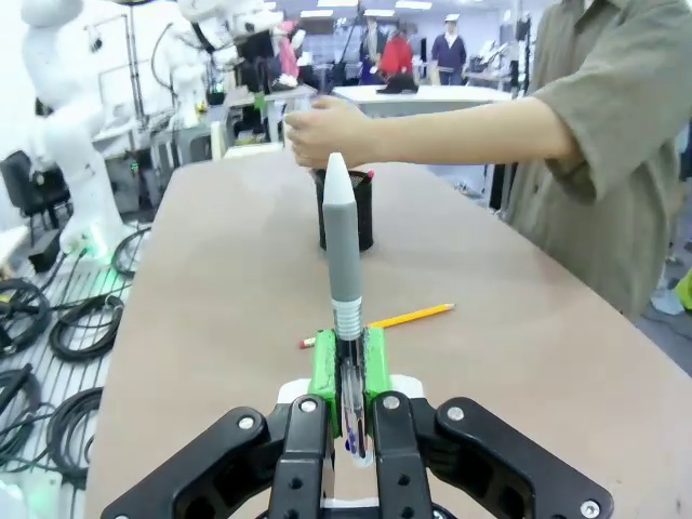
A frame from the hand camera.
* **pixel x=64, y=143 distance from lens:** 0.68 meters
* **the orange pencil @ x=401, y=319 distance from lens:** 0.42 meters
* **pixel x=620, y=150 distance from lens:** 0.35 meters
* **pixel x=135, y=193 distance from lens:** 2.91 meters
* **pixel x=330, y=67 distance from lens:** 4.92 meters
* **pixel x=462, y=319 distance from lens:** 0.42 meters
